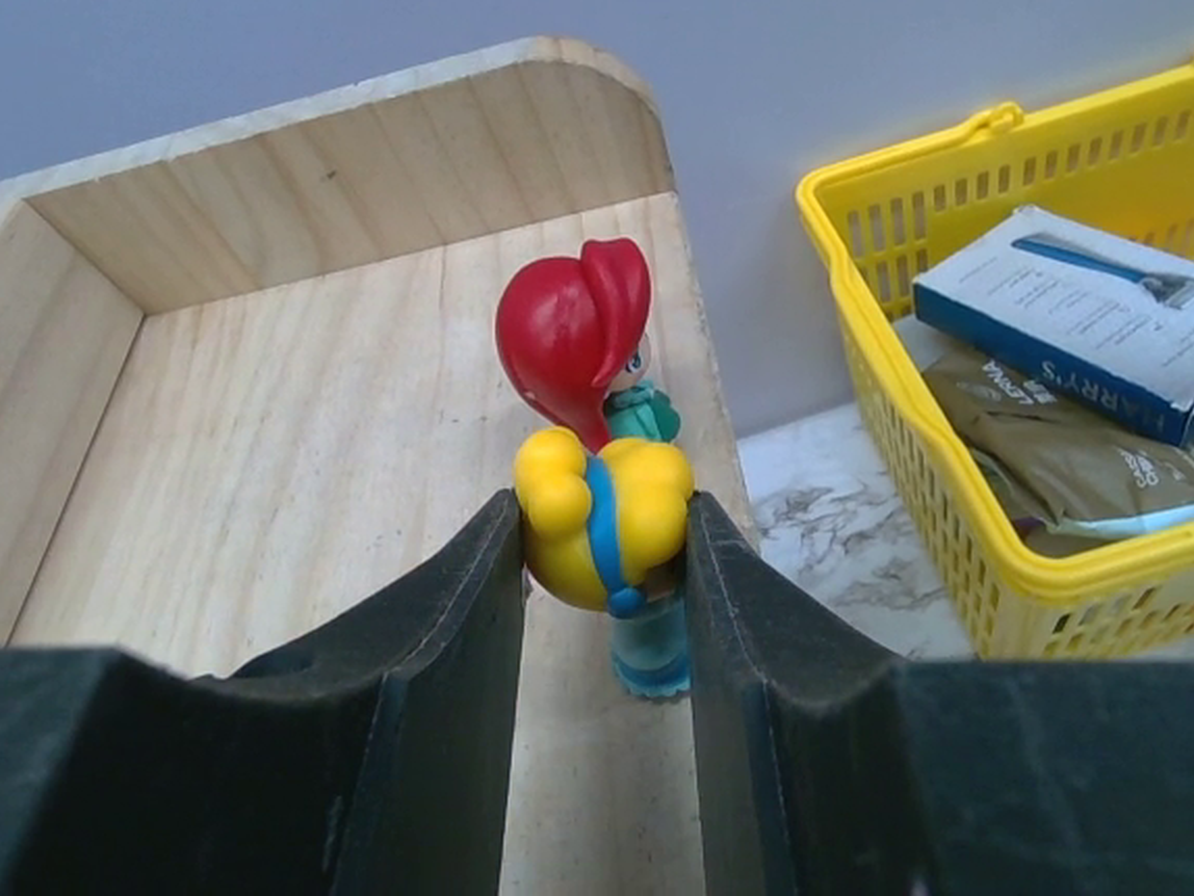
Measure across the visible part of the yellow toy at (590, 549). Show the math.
Real span ≈ 2.7 cm
Edges: (580, 607), (610, 443)
Span in pixels = √((610 - 580)² + (607 - 443)²) = 167 px
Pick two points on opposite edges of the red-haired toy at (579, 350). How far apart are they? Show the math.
Real span ≈ 3.1 cm
Edges: (503, 366), (646, 337)
Span in pixels = √((646 - 503)² + (366 - 337)²) = 146 px
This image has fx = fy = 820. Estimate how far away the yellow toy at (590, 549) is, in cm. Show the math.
Distance = focal length × real span / span in pixels = 820 × 2.7 / 167 = 13.3 cm
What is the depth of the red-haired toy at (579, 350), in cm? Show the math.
Distance = focal length × real span / span in pixels = 820 × 3.1 / 146 = 17.4 cm
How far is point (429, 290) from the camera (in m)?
0.251
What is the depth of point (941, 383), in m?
0.503
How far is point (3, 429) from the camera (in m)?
0.210
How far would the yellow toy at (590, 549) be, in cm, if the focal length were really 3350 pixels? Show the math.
Distance = focal length × real span / span in pixels = 3350 × 2.7 / 167 = 54.2 cm
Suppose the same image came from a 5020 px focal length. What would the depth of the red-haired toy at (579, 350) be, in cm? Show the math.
Distance = focal length × real span / span in pixels = 5020 × 3.1 / 146 = 106.6 cm
